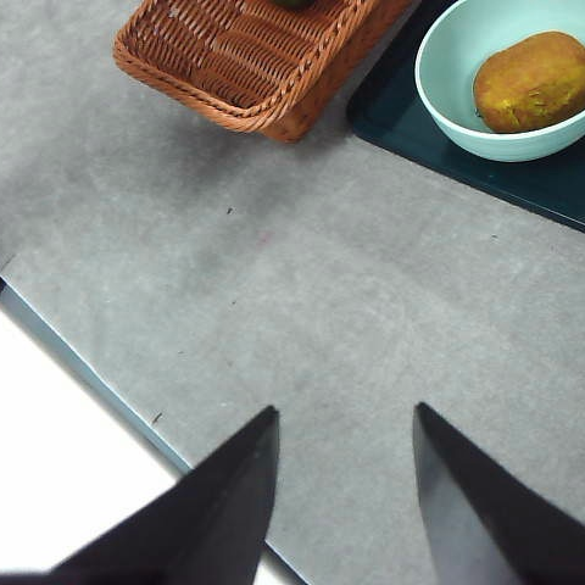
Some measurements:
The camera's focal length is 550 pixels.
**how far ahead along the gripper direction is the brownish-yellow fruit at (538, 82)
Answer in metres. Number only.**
0.232

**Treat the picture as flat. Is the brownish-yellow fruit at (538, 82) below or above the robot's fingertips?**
above

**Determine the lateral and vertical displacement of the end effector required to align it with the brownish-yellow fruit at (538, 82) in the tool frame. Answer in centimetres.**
11.0 to the right and 6.9 up

